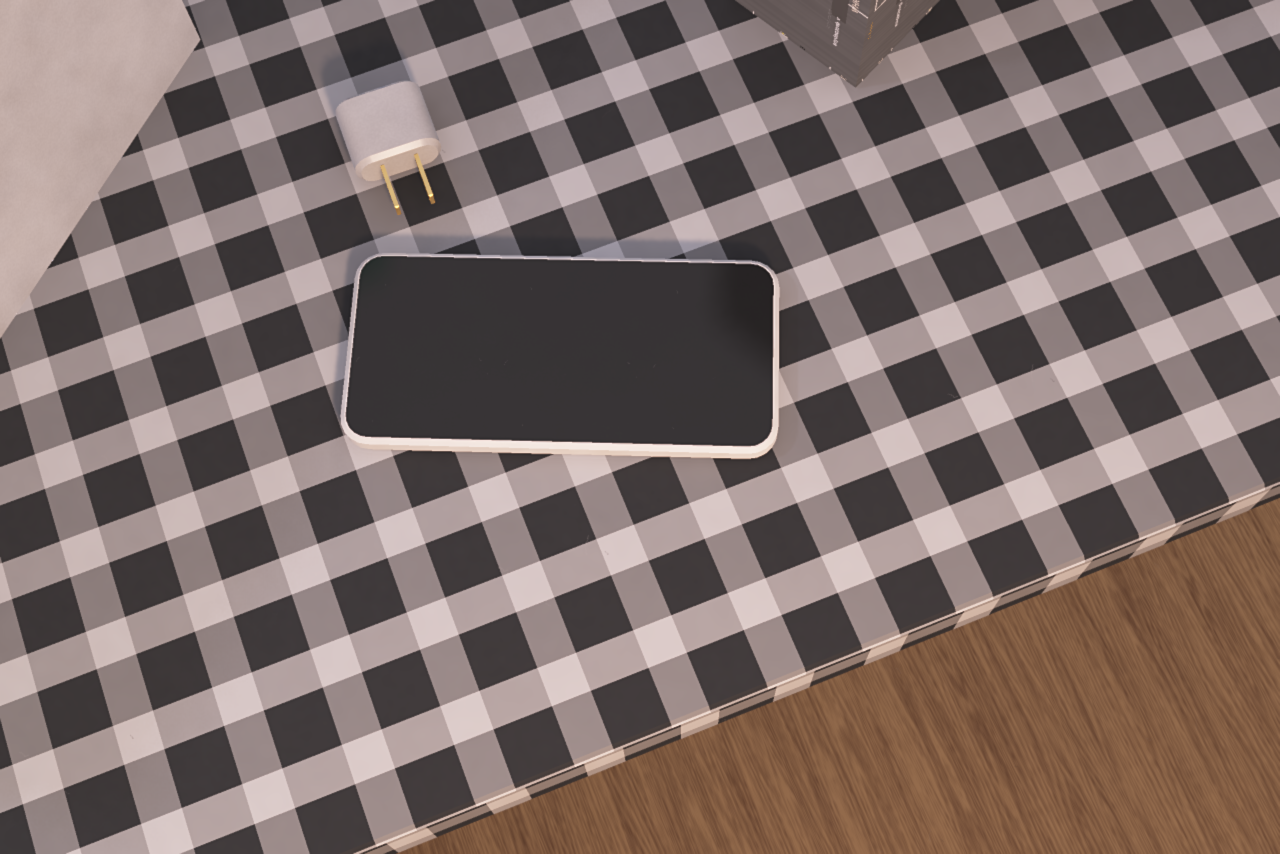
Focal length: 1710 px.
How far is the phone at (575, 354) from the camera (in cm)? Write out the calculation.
Actual span ≈ 14.9 cm
Edge pixels: (347, 349), (778, 360)
Apparent span = √((778 − 347)² + (360 − 349)²) = 431 px
Distance from the camera = focal length × actual span / apparent span = 1710 × 14.9 / 431 = 59.1 cm
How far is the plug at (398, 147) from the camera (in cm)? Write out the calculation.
Actual span ≈ 3.1 cm
Edge pixels: (353, 163), (436, 134)
Apparent span = √((436 − 353)² + (163 − 134)²) = 88 px
Distance from the camera = focal length × actual span / apparent span = 1710 × 3.1 / 88 = 60.2 cm
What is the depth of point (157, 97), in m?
0.635
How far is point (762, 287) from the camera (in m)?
0.596
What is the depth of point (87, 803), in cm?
54.7
